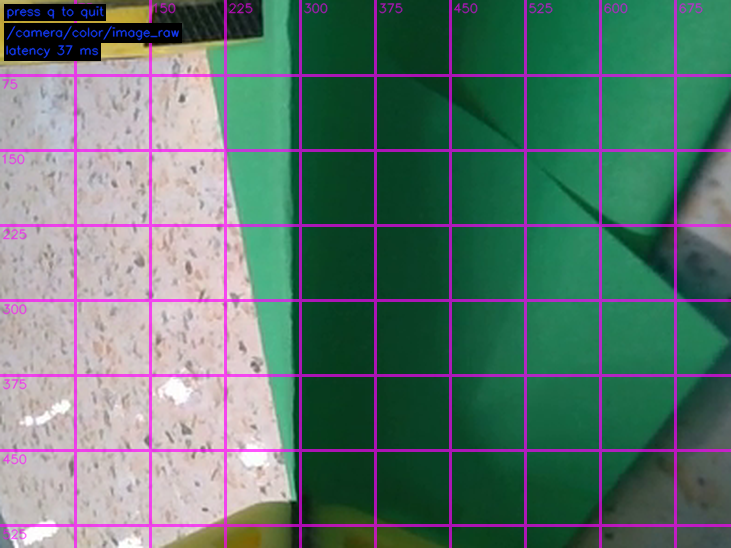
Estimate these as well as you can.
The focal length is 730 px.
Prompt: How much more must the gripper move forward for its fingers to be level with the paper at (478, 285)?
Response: ~0.6 cm

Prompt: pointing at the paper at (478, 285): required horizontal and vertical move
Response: 1.9 cm right, 3.4 cm up

